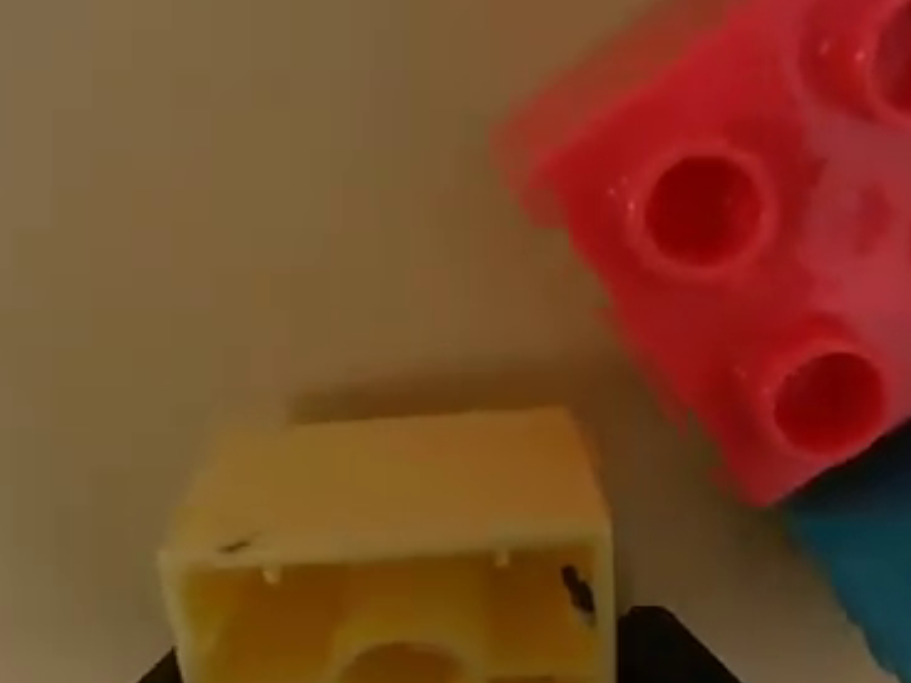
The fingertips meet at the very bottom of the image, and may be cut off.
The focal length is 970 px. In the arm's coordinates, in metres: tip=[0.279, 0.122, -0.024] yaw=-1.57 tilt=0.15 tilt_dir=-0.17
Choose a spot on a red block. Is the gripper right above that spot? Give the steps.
Red block: pixel (855, 172)
Going straight down, the gripper lands at: (435, 669)
Gap right in the image ≈ 0.026 m
Gap up in the image ≈ 0.052 m
Image right, in the arm's axes = (cos(yaw), sin(yaw)) = (cos(-1.57), sin(-1.57)) = (0.001, -1.000)
Image up, in the arm's axes = (-sin(yaw), cos(yaw)) = (1.000, 0.001)
Move = gap right · image right + gap up · image up = 0.026 · (0.001, -1.000) + 0.052 · (1.000, 0.001) = (0.052, -0.026) m
New position = tip + move = (0.279, 0.122) + (0.052, -0.026) = (0.331, 0.096) m
Distance to move = √(0.052² + (-0.026)²) = 0.058 m
Lined up (within 0.02 m)? 0.058 ≥ 0.02, so no
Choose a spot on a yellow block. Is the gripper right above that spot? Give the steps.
Yellow block: pixel (413, 669)
Going straight down, the gripper lands at: (435, 669)
Gap right in the image ≈ -0.003 m
Gap up in the image ≈ 0.013 m
Image right, in the arm's axes = (cos(yaw), sin(yaw)) = (cos(-1.57), sin(-1.57)) = (0.001, -1.000)
Image up, in the arm's axes = (-sin(yaw), cos(yaw)) = (1.000, 0.001)
Move = gap right · image right + gap up · image up = -0.003 · (0.001, -1.000) + 0.013 · (1.000, 0.001) = (0.013, 0.003) m
New position = tip + move = (0.279, 0.122) + (0.013, 0.003) = (0.292, 0.125) m
Distance to move = √(0.013² + 0.003²) = 0.013 m
Lined up (within 0.02 m)? 0.013 < 0.02, so yes
